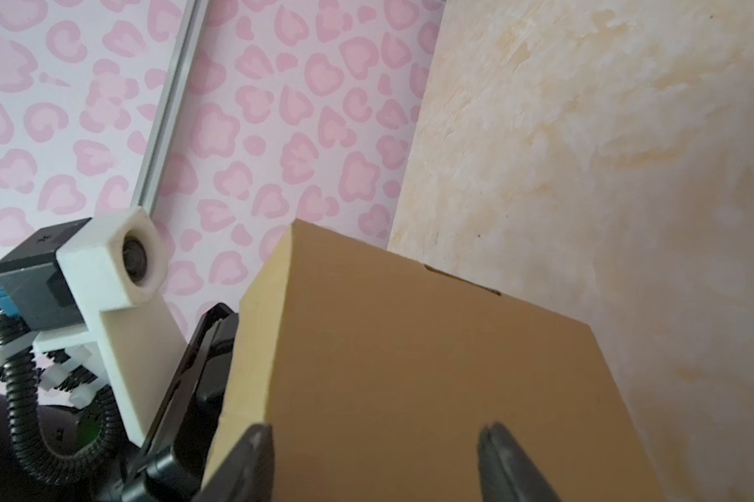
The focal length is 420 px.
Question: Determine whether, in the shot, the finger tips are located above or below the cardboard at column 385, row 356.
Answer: below

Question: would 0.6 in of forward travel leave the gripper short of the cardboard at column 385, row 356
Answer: yes

